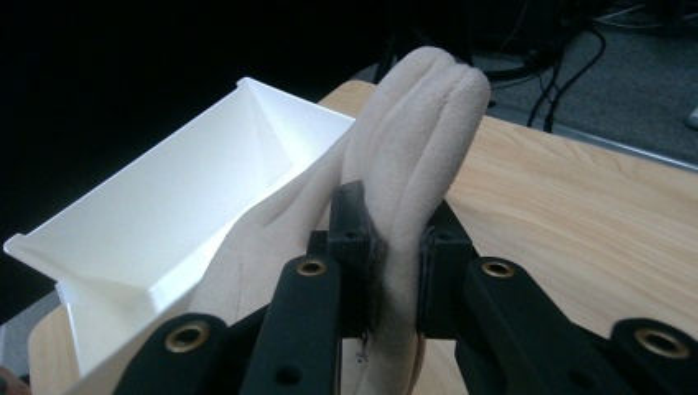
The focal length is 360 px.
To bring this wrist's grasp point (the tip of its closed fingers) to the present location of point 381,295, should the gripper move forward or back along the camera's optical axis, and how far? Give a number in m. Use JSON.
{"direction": "back", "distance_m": 0.026}

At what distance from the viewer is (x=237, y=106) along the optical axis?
42.0cm

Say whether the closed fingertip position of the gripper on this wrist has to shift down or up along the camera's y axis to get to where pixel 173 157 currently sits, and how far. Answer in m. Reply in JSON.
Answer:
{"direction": "up", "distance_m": 0.051}

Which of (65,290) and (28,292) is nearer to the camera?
(65,290)

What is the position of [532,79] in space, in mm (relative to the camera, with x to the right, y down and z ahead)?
(757, -482, 1463)

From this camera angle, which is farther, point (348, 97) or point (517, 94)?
point (517, 94)

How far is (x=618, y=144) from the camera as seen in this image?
112.7cm

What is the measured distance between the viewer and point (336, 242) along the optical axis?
78 mm

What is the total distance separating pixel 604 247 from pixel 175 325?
0.350 m

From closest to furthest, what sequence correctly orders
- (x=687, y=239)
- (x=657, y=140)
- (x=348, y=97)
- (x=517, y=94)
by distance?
(x=687, y=239), (x=348, y=97), (x=657, y=140), (x=517, y=94)

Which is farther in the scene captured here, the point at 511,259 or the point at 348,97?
the point at 348,97

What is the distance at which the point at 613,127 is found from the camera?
1.172 meters

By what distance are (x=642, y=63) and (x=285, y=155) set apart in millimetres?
1518

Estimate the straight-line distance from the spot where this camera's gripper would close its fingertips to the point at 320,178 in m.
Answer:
0.035

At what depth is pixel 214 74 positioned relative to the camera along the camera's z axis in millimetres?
889

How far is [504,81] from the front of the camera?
150.7 centimetres

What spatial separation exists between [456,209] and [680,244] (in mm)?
180

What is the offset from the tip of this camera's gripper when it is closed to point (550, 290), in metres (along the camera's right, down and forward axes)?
(0.159, 0.071, 0.182)

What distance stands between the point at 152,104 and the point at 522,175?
0.761m

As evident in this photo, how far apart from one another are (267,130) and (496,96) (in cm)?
127.4

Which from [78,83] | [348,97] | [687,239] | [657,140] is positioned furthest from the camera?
[657,140]

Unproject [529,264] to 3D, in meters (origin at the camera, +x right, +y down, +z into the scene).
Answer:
(0.160, 0.059, 0.315)

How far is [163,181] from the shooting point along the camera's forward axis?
40.1cm

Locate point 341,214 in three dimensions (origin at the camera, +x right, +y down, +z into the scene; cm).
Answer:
(-0.2, 0.4, 9.0)

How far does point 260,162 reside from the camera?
0.471 m

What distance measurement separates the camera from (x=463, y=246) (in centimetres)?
7.7

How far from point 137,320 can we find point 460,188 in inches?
15.35
